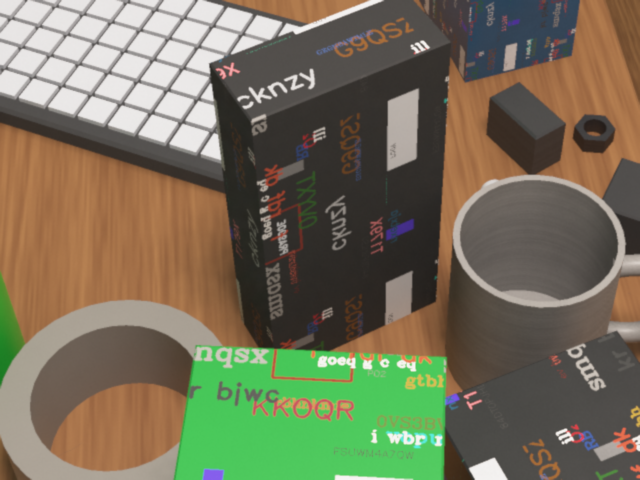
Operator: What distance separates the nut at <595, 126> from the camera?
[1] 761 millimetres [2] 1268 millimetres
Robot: [1] 761 millimetres
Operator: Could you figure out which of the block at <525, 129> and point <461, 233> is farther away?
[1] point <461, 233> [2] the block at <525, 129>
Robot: [2] the block at <525, 129>
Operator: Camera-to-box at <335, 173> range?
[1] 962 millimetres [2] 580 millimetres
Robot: [2] 580 millimetres
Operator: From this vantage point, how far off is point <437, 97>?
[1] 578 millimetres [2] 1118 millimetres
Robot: [1] 578 millimetres
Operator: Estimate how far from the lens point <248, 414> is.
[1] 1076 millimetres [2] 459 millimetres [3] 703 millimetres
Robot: [2] 459 millimetres
